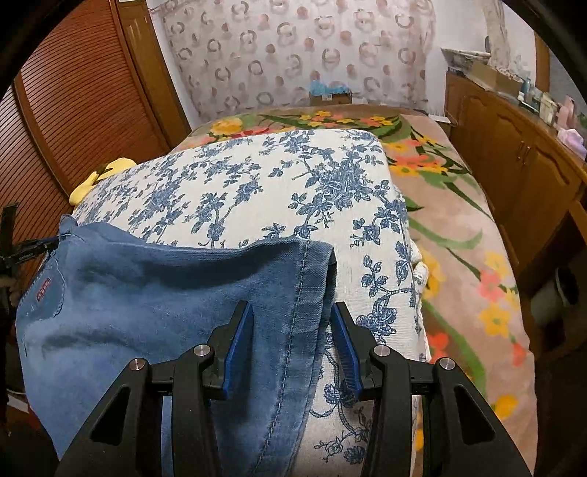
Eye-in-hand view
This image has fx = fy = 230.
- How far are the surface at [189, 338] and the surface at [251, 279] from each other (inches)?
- About 2.2 inches
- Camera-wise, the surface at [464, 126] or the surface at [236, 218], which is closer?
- The surface at [236, 218]
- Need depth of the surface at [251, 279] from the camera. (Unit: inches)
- About 5.0 inches
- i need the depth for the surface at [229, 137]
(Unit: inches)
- About 41.8 inches
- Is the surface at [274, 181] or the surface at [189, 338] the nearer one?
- The surface at [189, 338]
